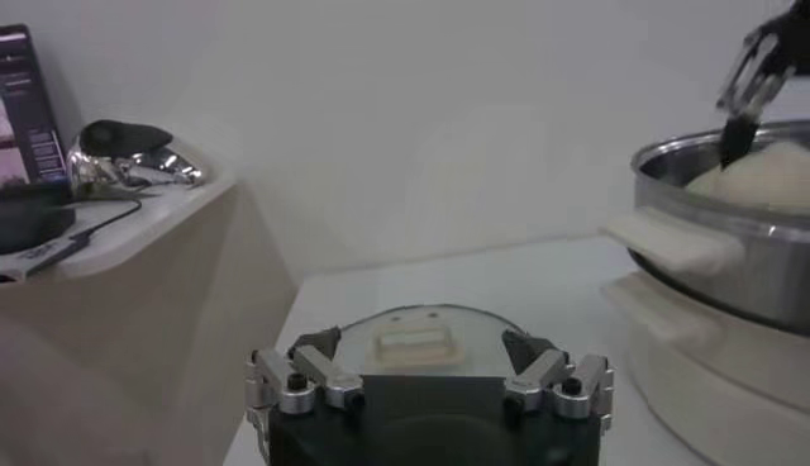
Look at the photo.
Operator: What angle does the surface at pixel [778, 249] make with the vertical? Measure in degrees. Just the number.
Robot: 4
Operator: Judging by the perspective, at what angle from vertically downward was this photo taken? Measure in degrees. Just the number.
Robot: 67
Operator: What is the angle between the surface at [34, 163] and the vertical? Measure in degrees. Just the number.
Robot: 11
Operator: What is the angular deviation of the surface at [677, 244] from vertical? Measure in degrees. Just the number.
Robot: 76
